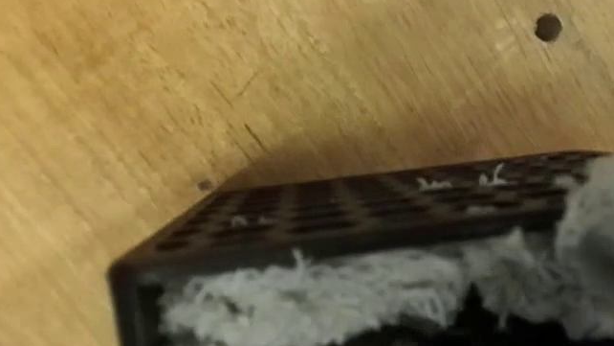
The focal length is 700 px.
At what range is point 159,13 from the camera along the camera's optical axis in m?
0.246

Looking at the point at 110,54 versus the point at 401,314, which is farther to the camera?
the point at 110,54

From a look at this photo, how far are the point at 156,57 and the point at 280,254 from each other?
5.76 inches

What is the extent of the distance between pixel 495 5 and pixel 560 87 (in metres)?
0.038

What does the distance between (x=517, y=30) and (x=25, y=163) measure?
0.177m

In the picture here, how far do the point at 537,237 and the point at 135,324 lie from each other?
0.228 ft

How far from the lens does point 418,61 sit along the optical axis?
9.75 inches

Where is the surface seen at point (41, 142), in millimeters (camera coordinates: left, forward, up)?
(89, 249, 10)

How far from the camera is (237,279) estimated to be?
119mm

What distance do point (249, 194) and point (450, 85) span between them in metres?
0.083

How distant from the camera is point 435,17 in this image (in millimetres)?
246

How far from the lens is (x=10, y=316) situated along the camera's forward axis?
253 millimetres

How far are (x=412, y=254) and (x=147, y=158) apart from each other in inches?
5.89

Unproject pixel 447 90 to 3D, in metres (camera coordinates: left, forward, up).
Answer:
(-0.050, 0.248, 0.029)

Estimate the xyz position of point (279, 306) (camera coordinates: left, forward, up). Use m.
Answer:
(0.004, 0.117, -0.022)

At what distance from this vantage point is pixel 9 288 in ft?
0.829

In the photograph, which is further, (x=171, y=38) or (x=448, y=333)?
(x=171, y=38)

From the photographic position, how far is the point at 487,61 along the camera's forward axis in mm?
248

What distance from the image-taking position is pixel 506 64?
24.8 cm

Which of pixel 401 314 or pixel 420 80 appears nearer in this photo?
pixel 401 314

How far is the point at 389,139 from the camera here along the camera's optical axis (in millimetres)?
250
